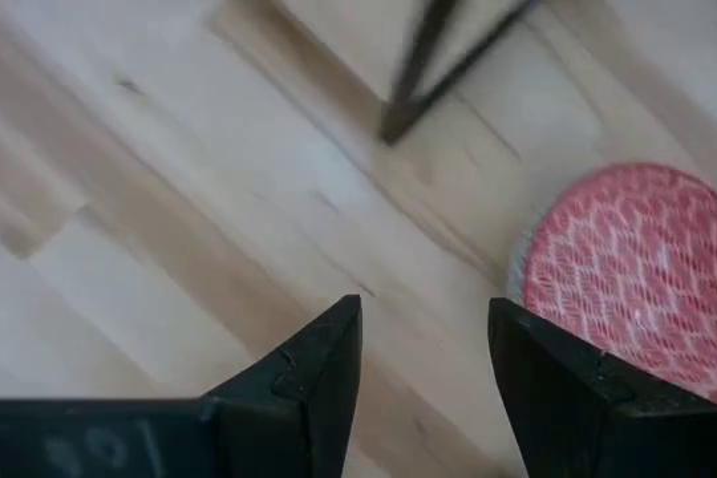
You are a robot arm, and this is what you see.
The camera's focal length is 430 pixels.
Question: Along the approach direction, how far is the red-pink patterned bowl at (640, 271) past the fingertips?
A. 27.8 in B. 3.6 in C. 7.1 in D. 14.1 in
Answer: B.

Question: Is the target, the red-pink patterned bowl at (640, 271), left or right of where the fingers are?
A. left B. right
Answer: B.

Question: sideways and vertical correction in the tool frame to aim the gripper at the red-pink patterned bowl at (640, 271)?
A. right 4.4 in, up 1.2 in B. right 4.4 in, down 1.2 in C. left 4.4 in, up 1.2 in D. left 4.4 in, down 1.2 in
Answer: B.

